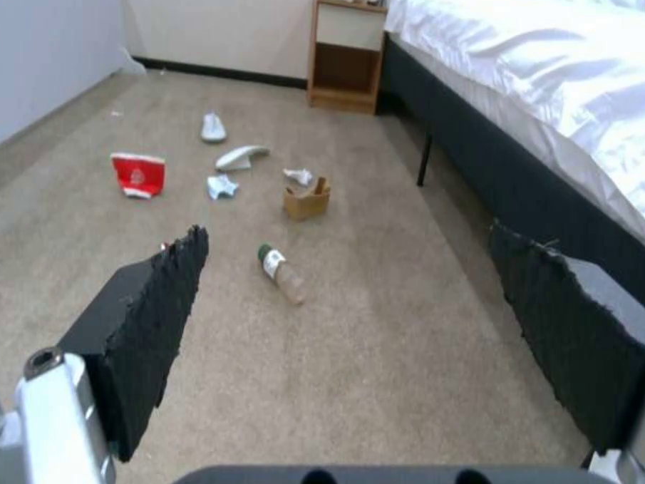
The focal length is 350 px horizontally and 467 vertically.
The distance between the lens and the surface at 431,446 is 65.6 cm.
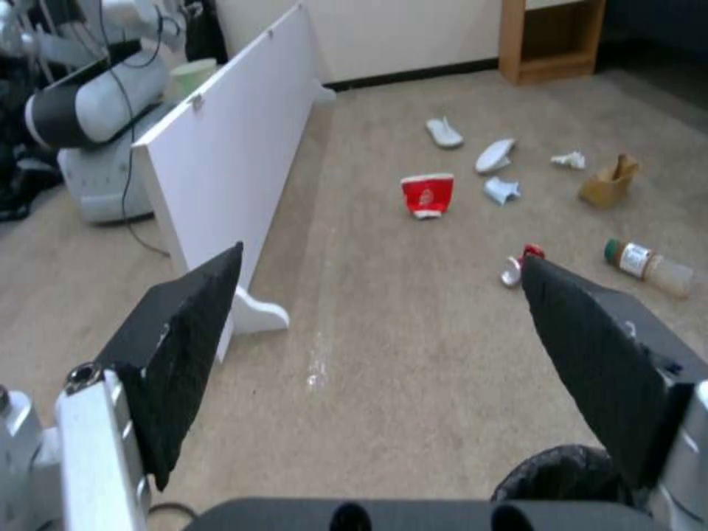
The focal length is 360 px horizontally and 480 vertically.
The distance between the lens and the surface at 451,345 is 80.4 cm.
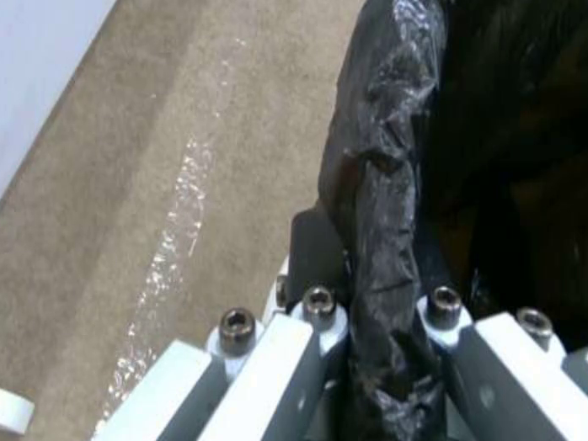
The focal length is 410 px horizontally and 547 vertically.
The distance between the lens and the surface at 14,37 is 53.3 cm.
